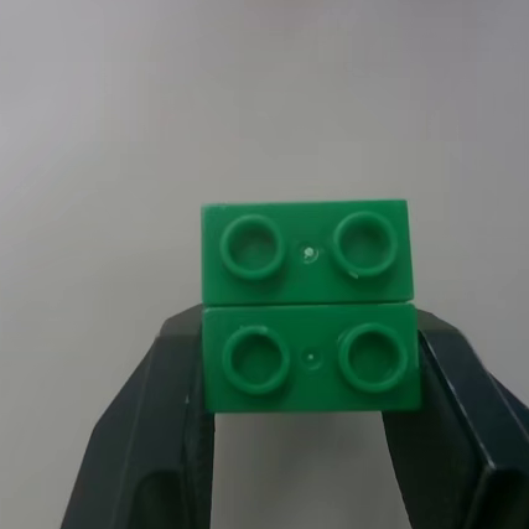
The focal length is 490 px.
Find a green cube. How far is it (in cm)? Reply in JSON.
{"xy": [295, 357], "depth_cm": 7.6}
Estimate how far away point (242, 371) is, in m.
0.076
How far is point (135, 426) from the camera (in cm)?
6.3
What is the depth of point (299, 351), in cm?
7.6
